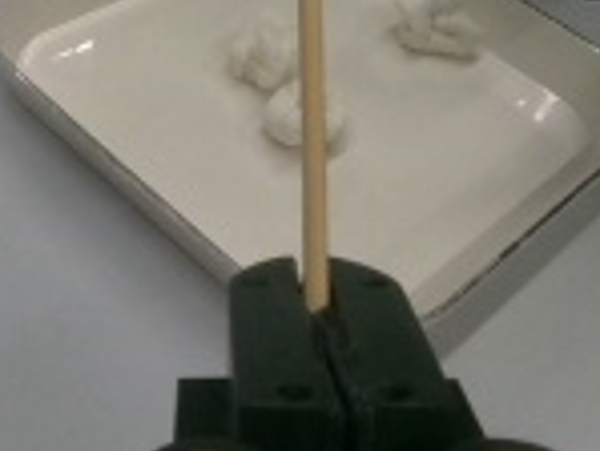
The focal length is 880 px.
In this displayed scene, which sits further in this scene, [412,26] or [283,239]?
[412,26]

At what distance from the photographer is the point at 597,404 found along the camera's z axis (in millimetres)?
211

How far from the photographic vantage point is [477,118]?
0.270m

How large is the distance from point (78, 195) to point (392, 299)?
13.7cm

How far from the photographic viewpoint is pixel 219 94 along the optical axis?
0.252 meters

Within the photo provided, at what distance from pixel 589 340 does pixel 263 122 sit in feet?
0.331

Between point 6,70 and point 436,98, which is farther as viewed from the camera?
point 436,98

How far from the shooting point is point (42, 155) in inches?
8.85

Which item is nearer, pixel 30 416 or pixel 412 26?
pixel 30 416

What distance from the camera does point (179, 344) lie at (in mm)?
195

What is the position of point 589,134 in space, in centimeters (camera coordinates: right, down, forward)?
(8.6, -2.7, 27.5)

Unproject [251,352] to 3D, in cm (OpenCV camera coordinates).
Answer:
(-0.5, 1.3, 8.8)

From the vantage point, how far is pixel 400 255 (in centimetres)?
22.6

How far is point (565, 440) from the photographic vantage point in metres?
0.202

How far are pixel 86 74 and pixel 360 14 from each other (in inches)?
3.77

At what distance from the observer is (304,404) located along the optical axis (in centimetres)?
7.9

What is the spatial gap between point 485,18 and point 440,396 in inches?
9.16

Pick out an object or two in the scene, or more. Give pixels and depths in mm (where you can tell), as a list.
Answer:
- skewer (308, 42)
- tray (171, 102): 246 mm
